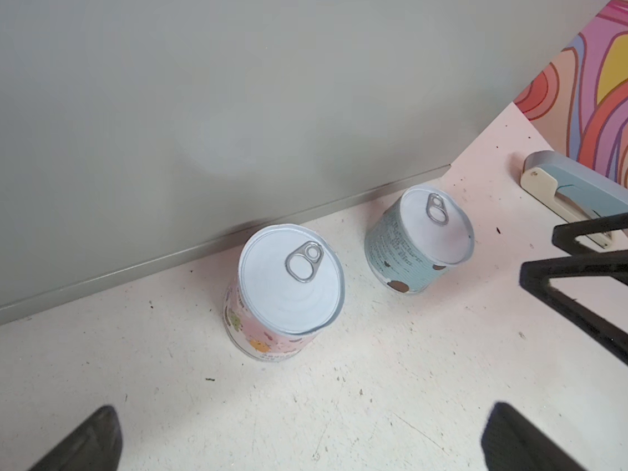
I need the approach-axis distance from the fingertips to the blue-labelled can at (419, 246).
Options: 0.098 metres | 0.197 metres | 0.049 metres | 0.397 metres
0.197 metres
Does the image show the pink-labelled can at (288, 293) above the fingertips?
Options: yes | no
yes
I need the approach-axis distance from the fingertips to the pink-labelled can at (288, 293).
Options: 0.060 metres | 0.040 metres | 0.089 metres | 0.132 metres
0.132 metres
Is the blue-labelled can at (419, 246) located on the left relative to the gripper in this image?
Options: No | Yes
No
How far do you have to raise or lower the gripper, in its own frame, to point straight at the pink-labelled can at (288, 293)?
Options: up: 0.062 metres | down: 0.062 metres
down: 0.062 metres
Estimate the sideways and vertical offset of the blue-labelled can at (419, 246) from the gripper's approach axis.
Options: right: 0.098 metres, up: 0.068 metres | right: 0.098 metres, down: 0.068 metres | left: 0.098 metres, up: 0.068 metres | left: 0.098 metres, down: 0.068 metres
right: 0.098 metres, down: 0.068 metres
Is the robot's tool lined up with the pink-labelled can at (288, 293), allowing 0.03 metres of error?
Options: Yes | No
No
